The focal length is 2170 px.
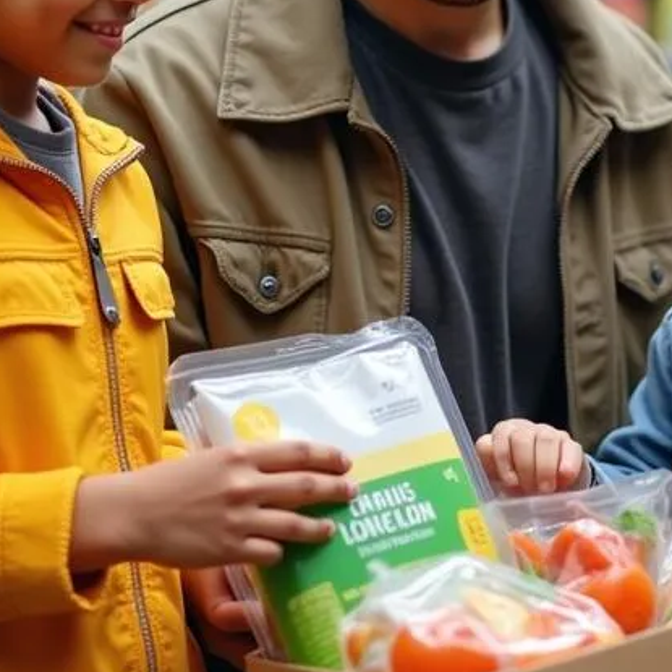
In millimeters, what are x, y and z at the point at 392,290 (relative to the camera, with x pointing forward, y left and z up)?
(2011, -53, 42)

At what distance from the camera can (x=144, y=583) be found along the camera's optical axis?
1.52 meters

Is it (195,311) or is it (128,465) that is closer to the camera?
(128,465)

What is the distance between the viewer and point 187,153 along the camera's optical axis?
6.37 feet

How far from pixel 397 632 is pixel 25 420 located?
0.37 meters

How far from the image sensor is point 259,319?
6.46 ft

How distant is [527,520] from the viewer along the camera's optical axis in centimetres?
144

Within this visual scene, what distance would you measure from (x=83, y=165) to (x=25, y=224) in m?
0.11

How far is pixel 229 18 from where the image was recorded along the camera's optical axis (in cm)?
201

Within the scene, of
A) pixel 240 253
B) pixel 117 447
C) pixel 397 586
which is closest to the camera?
pixel 397 586

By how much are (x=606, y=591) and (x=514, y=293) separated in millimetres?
805

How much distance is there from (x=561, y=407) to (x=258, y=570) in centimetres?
87

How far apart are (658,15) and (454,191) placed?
5246 mm

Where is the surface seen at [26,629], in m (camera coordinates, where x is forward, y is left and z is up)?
(1.45, 0.20, -0.19)

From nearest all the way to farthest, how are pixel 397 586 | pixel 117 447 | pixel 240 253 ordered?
1. pixel 397 586
2. pixel 117 447
3. pixel 240 253

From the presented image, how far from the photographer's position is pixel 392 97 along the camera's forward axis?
6.76ft

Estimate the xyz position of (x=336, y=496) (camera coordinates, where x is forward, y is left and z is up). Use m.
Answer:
(1.27, 0.00, -0.09)

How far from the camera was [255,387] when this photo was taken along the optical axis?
4.42ft

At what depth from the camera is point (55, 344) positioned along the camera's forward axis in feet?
4.81

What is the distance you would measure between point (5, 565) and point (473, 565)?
29 centimetres

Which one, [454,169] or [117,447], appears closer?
[117,447]

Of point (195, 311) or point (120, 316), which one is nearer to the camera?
point (120, 316)

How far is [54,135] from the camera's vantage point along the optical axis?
155 cm
